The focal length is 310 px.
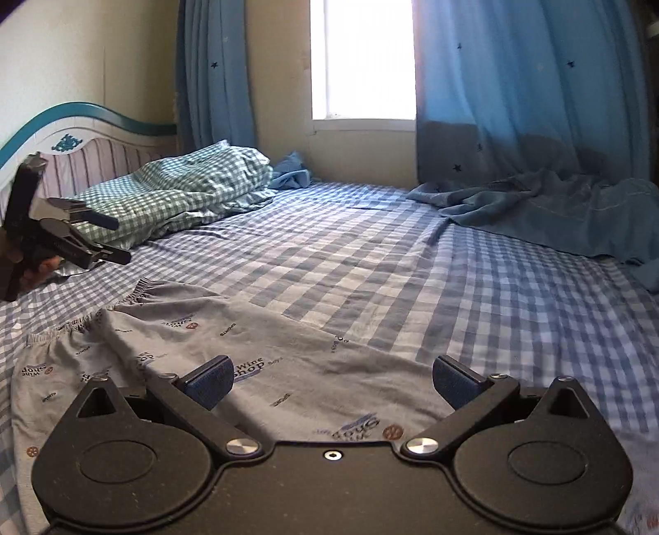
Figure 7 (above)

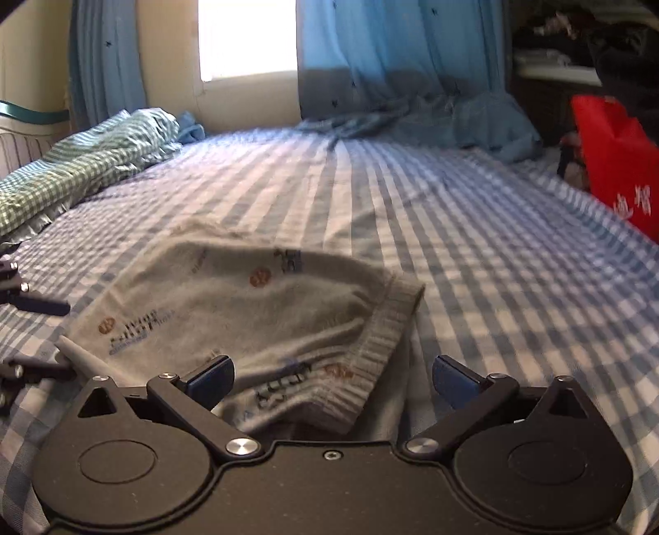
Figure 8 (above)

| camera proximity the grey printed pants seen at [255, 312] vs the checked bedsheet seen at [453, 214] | The grey printed pants |
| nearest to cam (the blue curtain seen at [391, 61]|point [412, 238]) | Point [412, 238] |
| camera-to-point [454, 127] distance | 0.946 m |
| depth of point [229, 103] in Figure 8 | 1.190 m |
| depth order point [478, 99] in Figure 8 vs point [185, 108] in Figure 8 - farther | Point [185, 108] in Figure 8 |
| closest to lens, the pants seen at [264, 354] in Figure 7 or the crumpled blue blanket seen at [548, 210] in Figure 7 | The pants |
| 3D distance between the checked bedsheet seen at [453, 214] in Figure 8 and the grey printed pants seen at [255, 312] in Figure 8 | 0.333 m |
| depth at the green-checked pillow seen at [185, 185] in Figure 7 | 0.799 m |
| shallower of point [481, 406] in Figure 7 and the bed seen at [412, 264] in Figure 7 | Point [481, 406] in Figure 7 |
